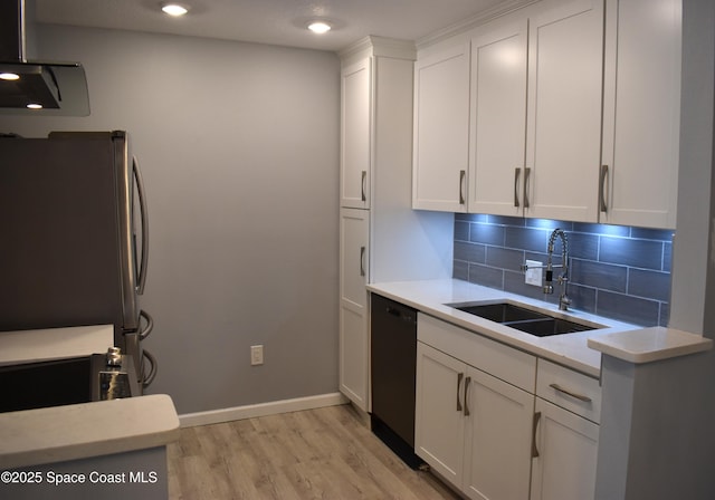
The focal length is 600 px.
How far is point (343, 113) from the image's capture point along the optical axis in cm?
371

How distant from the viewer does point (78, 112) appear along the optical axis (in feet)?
7.11

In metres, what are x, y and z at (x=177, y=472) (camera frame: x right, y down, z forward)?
(-0.91, 1.13, 3.03)

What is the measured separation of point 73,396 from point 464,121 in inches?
83.8

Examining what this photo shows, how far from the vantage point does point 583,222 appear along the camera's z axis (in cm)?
244

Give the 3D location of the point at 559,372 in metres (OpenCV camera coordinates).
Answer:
(0.69, 0.42, 2.04)

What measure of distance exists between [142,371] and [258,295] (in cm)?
100

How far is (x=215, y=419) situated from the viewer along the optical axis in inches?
143

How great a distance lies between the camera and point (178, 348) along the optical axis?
352cm

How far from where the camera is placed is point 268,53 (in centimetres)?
357

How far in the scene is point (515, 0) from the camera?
102 inches

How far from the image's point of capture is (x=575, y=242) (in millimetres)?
2729

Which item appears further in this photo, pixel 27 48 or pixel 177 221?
pixel 177 221

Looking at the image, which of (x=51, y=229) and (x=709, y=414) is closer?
(x=709, y=414)

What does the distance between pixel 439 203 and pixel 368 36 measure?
998 mm

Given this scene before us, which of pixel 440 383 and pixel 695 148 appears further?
pixel 440 383

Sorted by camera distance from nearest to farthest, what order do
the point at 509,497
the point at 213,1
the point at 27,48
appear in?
1. the point at 27,48
2. the point at 509,497
3. the point at 213,1

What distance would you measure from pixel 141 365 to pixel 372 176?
1565mm

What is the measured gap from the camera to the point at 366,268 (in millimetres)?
3457

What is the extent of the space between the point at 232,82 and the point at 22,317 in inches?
71.3

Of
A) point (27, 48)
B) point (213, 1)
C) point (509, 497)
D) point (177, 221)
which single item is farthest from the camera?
point (177, 221)

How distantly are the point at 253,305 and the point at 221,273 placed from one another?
28 cm

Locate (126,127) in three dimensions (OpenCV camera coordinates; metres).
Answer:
(-1.27, -0.67, 3.30)
